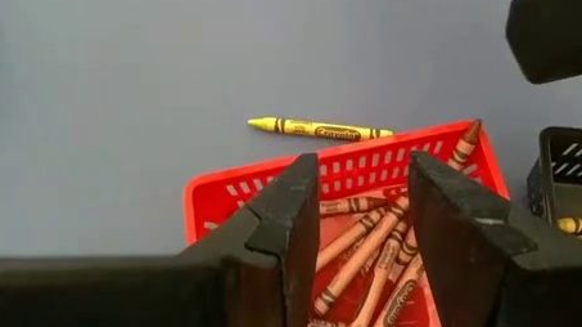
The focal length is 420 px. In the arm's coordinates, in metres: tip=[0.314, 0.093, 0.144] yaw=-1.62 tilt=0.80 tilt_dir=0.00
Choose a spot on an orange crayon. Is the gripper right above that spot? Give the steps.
Orange crayon: pixel (395, 216)
Spot straight below the gripper: (354, 247)
Offset right in the picture ≈ 0.023 m
Offset up in the picture ≈ 0.015 m
Picture right, in the arm's axes = (cos(yaw), sin(yaw)) = (cos(-1.62), sin(-1.62)) = (-0.049, -0.999)
Picture up, in the arm's axes = (-sin(yaw), cos(yaw)) = (0.999, -0.049)
Move = offset right · picture right + offset up · picture up = 0.023 · (-0.049, -0.999) + 0.015 · (0.999, -0.049) = (0.014, -0.024) m
Target = tip + move = (0.314, 0.093) + (0.014, -0.024) = (0.328, 0.069) m
Length of the move = √(0.014² + (-0.024)²) = 0.028 m
Lined up (within 0.02 m)? 0.028 ≥ 0.02, so no
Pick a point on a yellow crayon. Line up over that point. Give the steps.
Yellow crayon: pixel (275, 124)
Spot straight below the gripper: (354, 247)
Offset right in the picture ≈ -0.049 m
Offset up in the picture ≈ 0.075 m
Picture right, in the arm's axes = (cos(yaw), sin(yaw)) = (cos(-1.62), sin(-1.62)) = (-0.049, -0.999)
Picture up, in the arm's axes = (-sin(yaw), cos(yaw)) = (0.999, -0.049)
Move = offset right · picture right + offset up · picture up = -0.049 · (-0.049, -0.999) + 0.075 · (0.999, -0.049) = (0.077, 0.045) m
Target = tip + move = (0.314, 0.093) + (0.077, 0.045) = (0.391, 0.138) m
Length of the move = √(0.077² + 0.045²) = 0.089 m
Lined up to begin with (within 0.02 m)? 0.089 ≥ 0.02, so no
